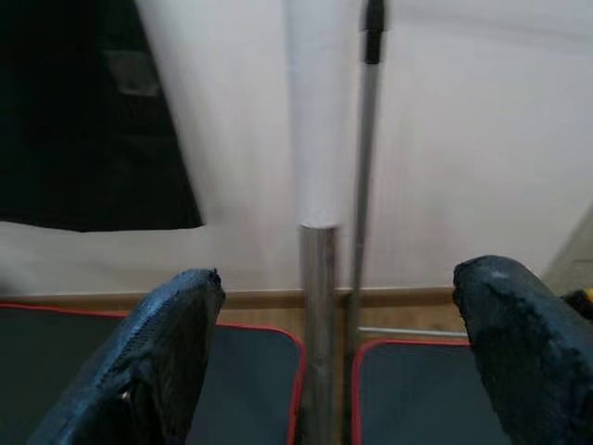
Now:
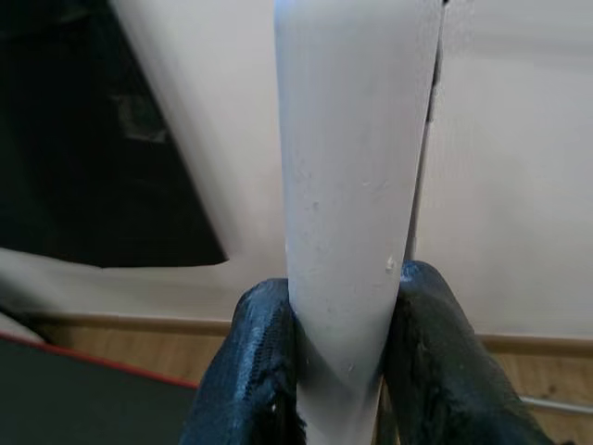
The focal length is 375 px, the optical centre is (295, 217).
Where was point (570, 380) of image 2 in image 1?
hidden
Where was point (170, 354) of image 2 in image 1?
hidden
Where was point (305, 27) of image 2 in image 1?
out of view
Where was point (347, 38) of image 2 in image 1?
out of view
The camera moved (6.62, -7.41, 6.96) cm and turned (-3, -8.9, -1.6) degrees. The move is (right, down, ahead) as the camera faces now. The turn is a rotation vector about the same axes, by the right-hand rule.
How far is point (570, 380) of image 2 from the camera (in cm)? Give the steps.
Match in image 1: hidden, so can't triangulate
Estimated depth ~ 82.1 cm
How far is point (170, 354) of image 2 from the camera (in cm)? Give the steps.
Match in image 1: hidden, so can't triangulate
Estimated depth ~ 95.4 cm
